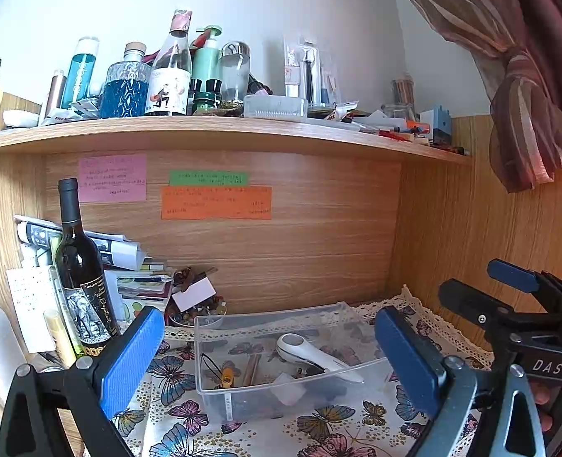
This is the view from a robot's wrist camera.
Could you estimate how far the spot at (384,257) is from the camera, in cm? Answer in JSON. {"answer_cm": 59.3}
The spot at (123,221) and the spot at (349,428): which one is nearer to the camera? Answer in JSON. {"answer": "spot at (349,428)"}
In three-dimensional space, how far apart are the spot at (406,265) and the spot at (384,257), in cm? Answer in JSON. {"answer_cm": 6.5}
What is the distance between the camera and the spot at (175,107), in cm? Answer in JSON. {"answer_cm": 24.2}
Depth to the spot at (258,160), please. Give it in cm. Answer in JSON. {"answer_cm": 45.9}
